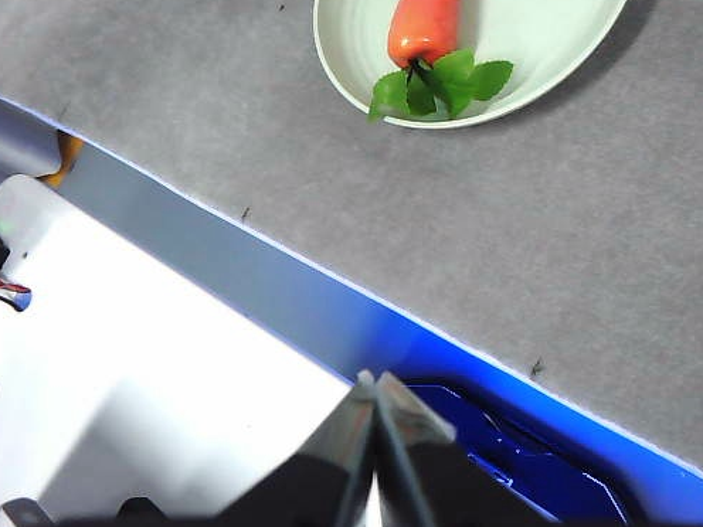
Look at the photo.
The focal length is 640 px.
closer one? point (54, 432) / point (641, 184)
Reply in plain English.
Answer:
point (641, 184)
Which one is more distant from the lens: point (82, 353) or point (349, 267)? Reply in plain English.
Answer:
That would be point (82, 353).
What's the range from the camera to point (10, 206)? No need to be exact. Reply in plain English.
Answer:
That's 20 in.
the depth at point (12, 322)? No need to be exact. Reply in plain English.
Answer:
Depth: 19 in.
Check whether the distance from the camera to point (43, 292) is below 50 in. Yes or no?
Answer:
Yes.
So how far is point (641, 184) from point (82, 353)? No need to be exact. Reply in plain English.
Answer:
Looks like 14 in.
